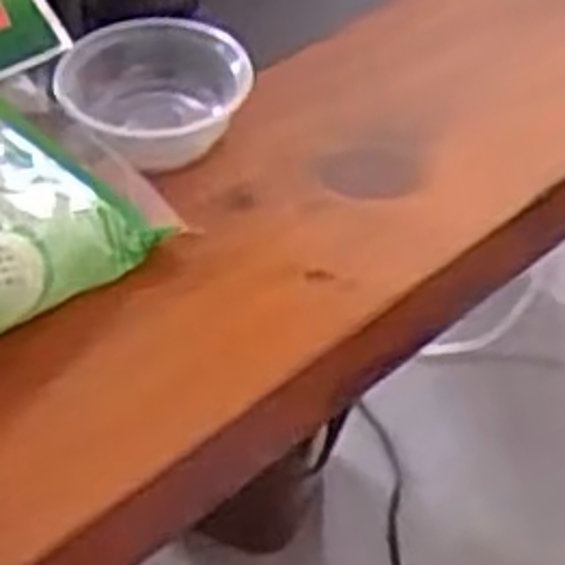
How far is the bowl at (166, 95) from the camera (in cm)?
79.5
